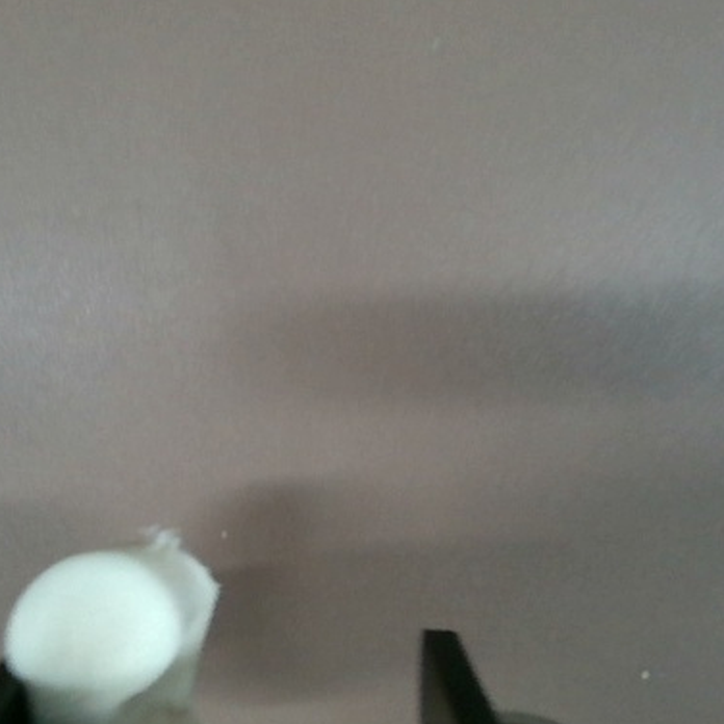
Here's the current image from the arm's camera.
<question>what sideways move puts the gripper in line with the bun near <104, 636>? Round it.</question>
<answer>That's 2 cm left.</answer>
